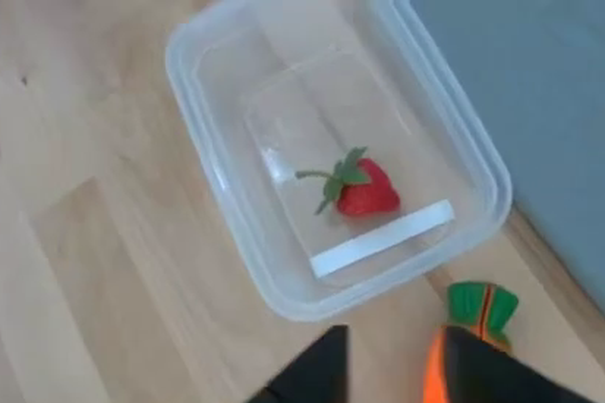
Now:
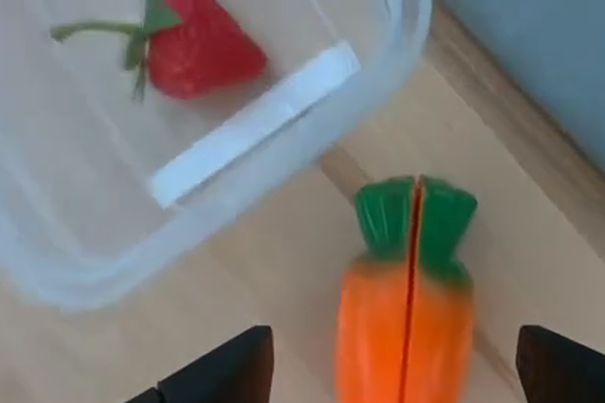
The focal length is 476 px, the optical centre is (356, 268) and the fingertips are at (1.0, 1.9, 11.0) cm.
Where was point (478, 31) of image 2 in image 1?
[531, 218]
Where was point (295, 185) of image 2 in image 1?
[408, 283]
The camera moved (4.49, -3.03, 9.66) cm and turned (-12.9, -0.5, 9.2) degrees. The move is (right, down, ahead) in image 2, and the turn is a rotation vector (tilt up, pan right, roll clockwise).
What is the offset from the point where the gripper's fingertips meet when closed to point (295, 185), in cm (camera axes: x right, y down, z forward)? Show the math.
In image 1: (408, 283)
Lens distortion: small
Without the rotation = (408, 283) rotated by (12.9, 0.5, -9.2) degrees = (406, 166)
Disparity in x = 406 − 295 = 111 px
Pixels from centre = 406 − 356 = 50 px
Depth = (focal length × move right − pixels from centre × move ahead) / disparity = (476 × 4.49 − 50 × 9.66) / 111 = (2137.24 − 483) / 111 = 1654.24 / 111 = 14.9 cm
Right of the camera = (x − centre x) × depth / focal length = (295 − 356) × 14.9 / 476 = -1.9 cm
Down from the camera = (y − centre y) × depth / focal length = (185 − 268) × 14.9 / 476 = -2.6 cm
Offset = (right, down, depth) − fingertips = (-1.9, -2.6, 14.9) − (1.0, 1.9, 11.0) = (-2.9, -4.5, 3.9) cm
Would the fingertips close on that exact spot? no
